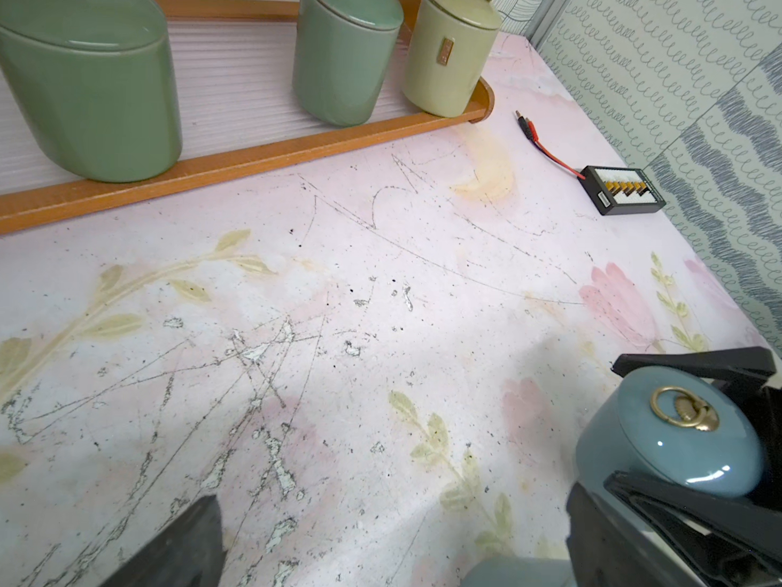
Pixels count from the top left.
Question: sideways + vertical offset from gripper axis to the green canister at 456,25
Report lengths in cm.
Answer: Shift 5 cm right and 16 cm up.

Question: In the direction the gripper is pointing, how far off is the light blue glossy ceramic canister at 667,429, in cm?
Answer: About 9 cm.

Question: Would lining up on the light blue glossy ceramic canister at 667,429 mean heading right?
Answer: yes

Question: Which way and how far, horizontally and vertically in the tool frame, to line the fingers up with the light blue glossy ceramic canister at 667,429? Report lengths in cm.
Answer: Shift 15 cm right and 5 cm down.

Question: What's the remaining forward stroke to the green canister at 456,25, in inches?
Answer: Something like 13 in.

